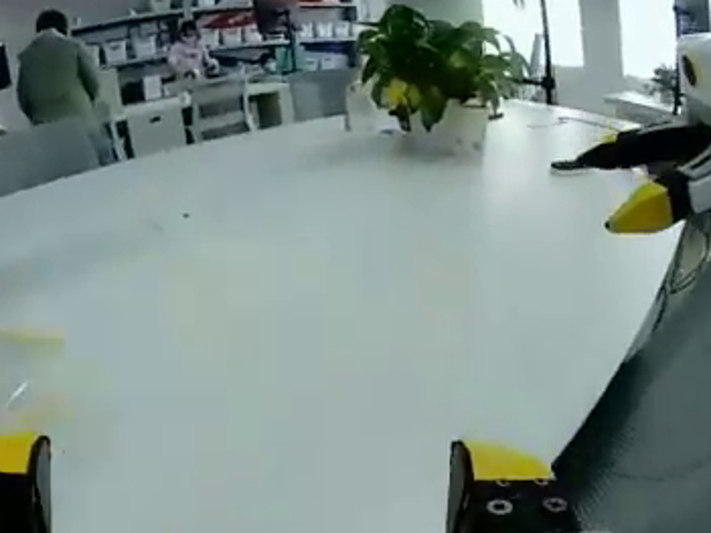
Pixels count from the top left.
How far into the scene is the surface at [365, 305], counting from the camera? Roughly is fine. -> Its depth is about 41 centimeters.
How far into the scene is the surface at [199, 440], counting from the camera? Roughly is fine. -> Its depth is about 26 centimeters.
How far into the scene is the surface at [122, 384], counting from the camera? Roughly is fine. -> Its depth is about 30 centimeters.
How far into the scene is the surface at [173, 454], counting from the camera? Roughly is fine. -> Its depth is about 25 centimeters.
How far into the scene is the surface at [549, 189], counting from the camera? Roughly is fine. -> Its depth is about 71 centimeters.
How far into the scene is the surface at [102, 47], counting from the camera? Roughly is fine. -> Its depth is about 444 centimeters.
